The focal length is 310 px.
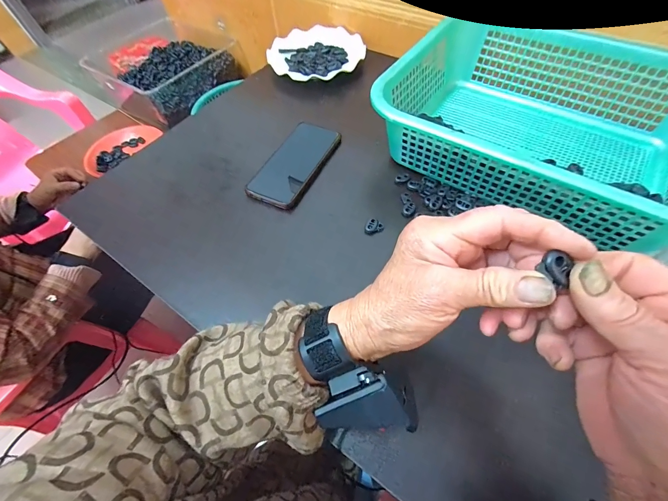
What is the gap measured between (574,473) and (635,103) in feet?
1.562

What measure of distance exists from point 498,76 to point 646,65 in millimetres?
174

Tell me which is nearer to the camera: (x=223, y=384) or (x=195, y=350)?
(x=223, y=384)

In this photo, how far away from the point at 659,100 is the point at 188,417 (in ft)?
2.155

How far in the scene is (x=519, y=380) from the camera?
290mm

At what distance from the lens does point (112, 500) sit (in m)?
0.179

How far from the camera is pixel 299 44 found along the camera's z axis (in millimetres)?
611

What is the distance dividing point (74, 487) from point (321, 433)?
15.9 centimetres

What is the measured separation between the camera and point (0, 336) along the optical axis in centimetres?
46.6

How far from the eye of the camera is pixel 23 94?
981mm

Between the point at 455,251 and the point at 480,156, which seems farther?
the point at 480,156

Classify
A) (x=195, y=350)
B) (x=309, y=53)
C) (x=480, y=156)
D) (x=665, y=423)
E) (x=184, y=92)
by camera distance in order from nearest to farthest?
(x=665, y=423)
(x=195, y=350)
(x=480, y=156)
(x=309, y=53)
(x=184, y=92)

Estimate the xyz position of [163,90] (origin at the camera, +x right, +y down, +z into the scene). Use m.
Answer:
(-0.432, -0.405, 0.782)

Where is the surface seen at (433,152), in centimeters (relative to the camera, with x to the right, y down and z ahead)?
(12.0, -11.9, 37.4)

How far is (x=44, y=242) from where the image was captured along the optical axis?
0.848 metres

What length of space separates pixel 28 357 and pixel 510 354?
700 millimetres

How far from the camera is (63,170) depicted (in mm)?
699

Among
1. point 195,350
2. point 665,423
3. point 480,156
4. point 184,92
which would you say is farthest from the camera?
point 184,92

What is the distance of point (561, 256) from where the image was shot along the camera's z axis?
166 millimetres

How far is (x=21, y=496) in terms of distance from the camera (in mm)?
162

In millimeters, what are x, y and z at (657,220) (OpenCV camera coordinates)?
(290, -27, 277)

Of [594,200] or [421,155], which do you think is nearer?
[594,200]

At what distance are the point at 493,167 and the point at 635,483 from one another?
27.9 cm
